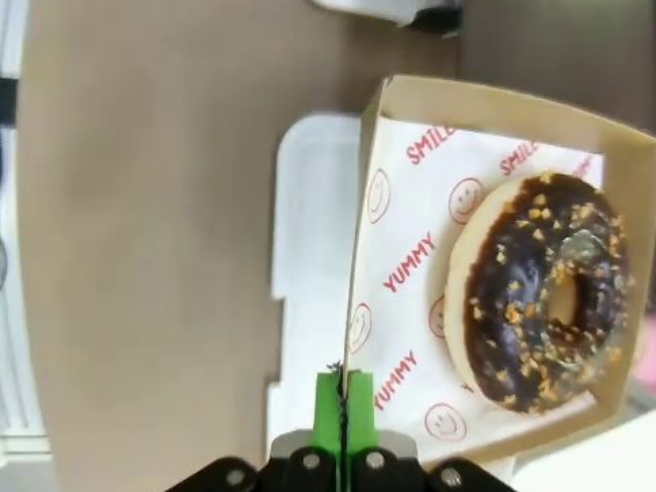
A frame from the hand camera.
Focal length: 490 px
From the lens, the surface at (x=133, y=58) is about 40.7cm away.
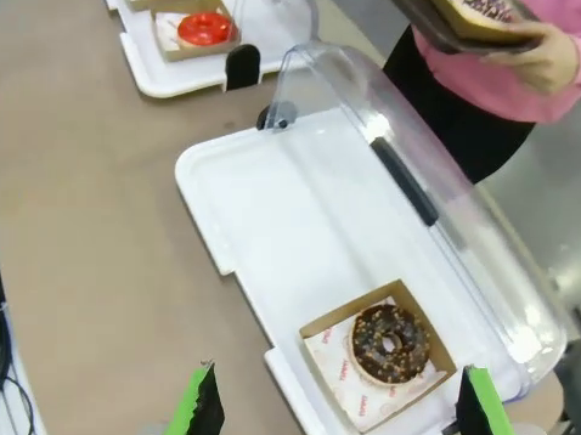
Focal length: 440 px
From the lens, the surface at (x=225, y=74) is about 63.8cm away.
